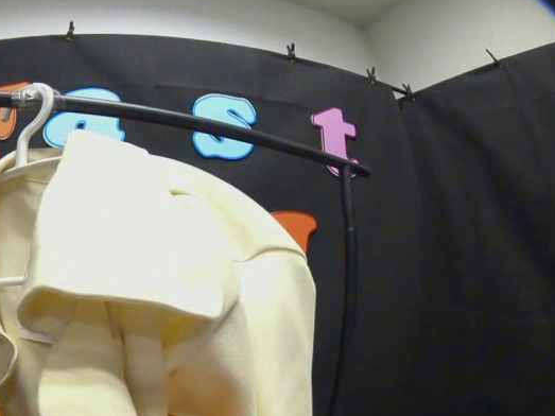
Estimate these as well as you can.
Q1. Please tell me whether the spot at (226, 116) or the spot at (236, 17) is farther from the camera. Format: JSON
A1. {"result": "spot at (236, 17)"}

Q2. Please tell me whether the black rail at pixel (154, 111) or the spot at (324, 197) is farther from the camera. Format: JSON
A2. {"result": "spot at (324, 197)"}

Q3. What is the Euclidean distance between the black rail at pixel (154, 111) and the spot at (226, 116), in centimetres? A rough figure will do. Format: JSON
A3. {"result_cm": 73}

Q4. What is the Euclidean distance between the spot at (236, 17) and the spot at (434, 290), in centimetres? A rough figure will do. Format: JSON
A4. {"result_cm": 170}

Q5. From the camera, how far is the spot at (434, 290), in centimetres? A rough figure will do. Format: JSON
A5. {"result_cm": 112}

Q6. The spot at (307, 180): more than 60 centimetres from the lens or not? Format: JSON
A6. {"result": true}

